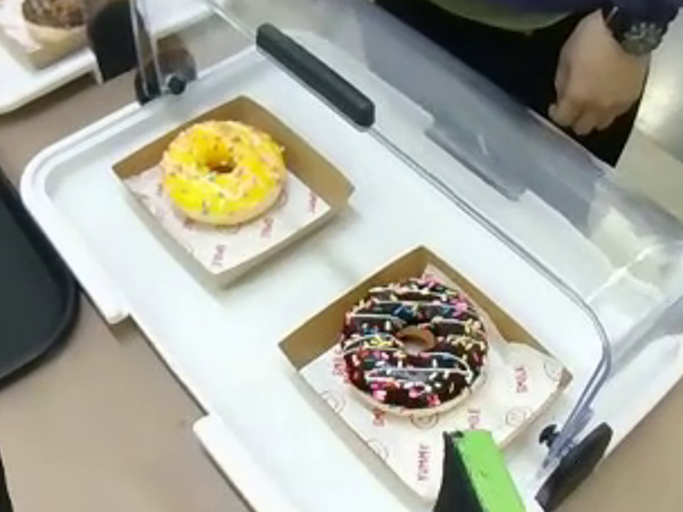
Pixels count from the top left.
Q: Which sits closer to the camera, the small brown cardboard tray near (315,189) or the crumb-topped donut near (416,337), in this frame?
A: I'd say the crumb-topped donut.
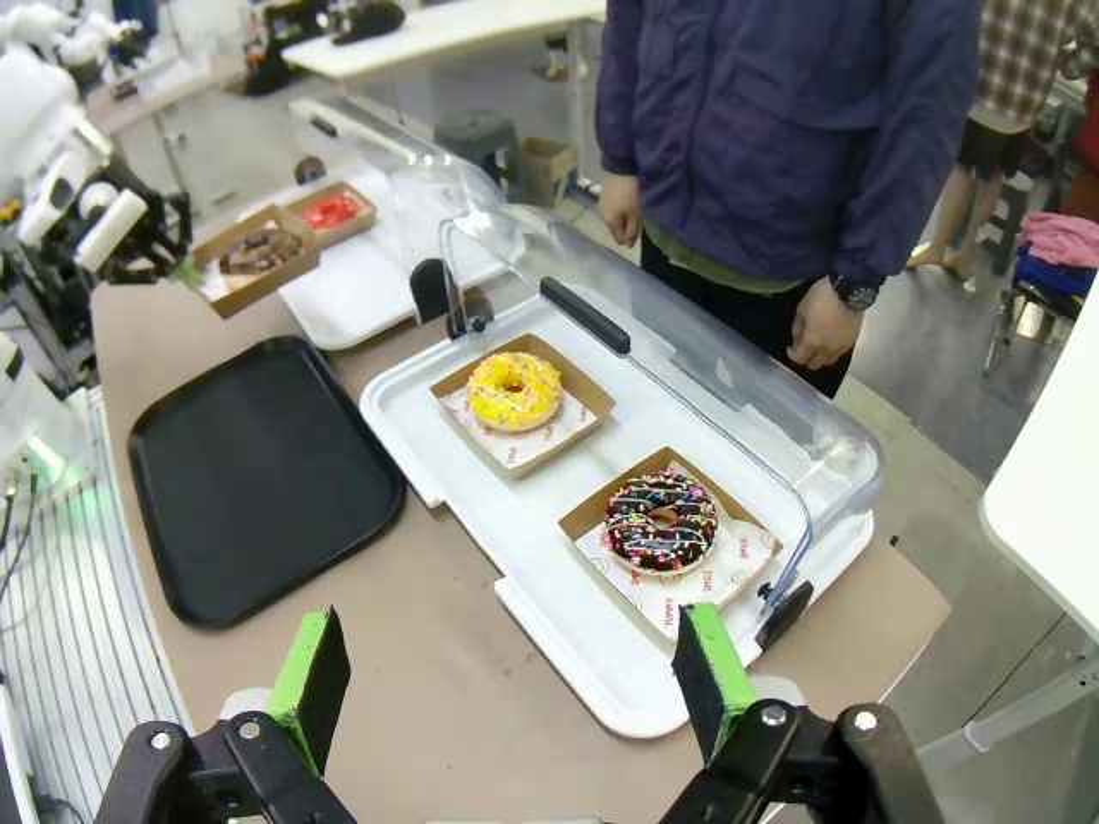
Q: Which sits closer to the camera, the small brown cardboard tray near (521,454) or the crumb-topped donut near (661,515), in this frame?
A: I'd say the crumb-topped donut.
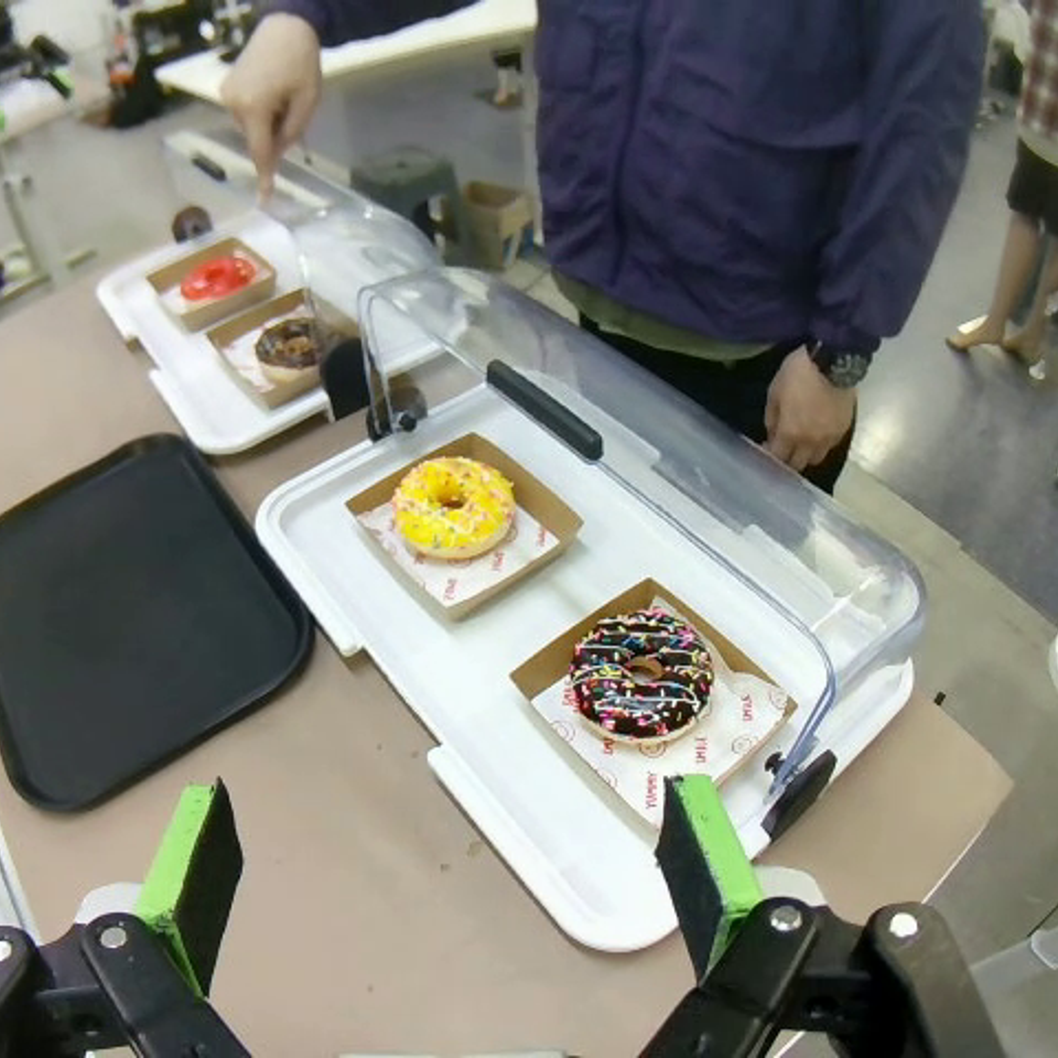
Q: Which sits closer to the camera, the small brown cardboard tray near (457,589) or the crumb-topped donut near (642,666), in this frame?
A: I'd say the crumb-topped donut.
